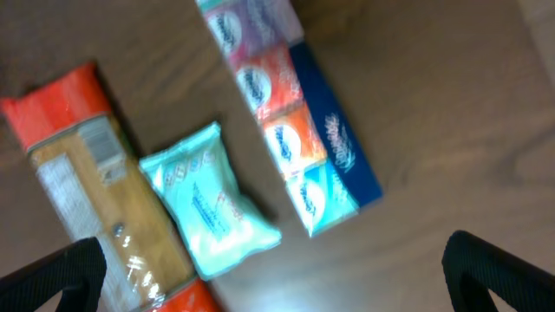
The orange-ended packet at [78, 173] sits 25.9 cm from the camera.
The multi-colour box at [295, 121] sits 23.5 cm from the camera.
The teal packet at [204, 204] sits 26.2 cm from the camera.
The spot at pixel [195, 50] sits 29.3 cm from the camera.
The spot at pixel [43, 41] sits 29.3 cm from the camera.
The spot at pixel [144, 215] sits 26.6 cm from the camera.
